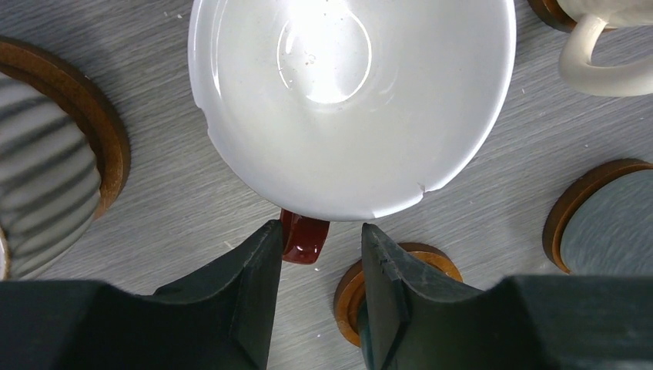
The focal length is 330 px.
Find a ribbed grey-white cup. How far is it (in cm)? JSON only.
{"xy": [48, 169], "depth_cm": 13.1}
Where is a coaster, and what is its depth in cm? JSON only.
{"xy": [28, 63], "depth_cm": 15.6}
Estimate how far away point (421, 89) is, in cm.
13.0
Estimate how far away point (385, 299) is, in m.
0.087
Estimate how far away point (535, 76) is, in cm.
21.9
